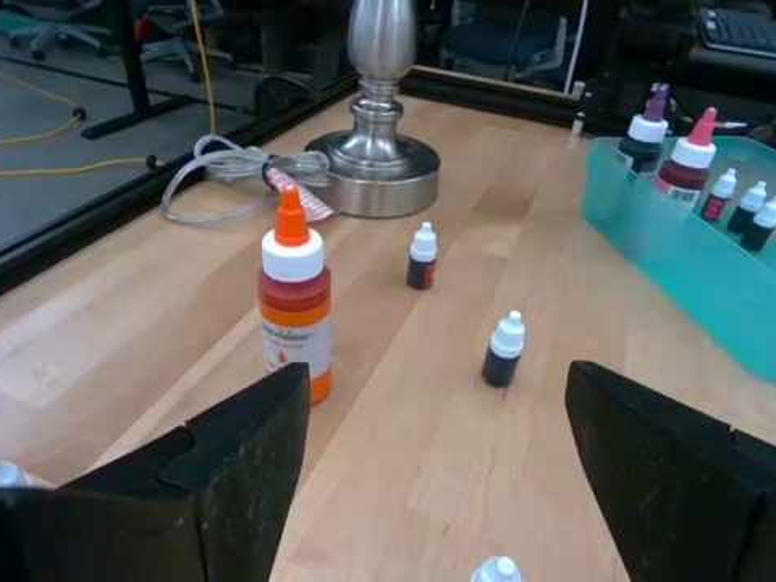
[request] If a scanner swept across the photo starting from its left edge, which would it reach first, the orange-topped bottle seen at column 291, row 275 or the tiny bottle seen at column 425, row 240?
[reply] the orange-topped bottle
[request] Does reaching the pink-topped bottle seen at column 684, row 172 with the camera take a longer move than reaching the orange-topped bottle seen at column 291, row 275?
[reply] yes
[request] If some code reports x(the tiny bottle seen at column 425, row 240) > x(the orange-topped bottle seen at column 291, row 275) for this photo, which way across the image, left or right, does its x-axis run?
[reply] right
[request] If the only one of the tiny bottle seen at column 425, row 240 and the orange-topped bottle seen at column 291, row 275 left unmoved is the one nearest the lens, is the orange-topped bottle seen at column 291, row 275 left unmoved?
[reply] yes
[request] Suppose you trimmed away the right half of the picture. Would most of the pink-topped bottle seen at column 684, row 172 remain?
[reply] no
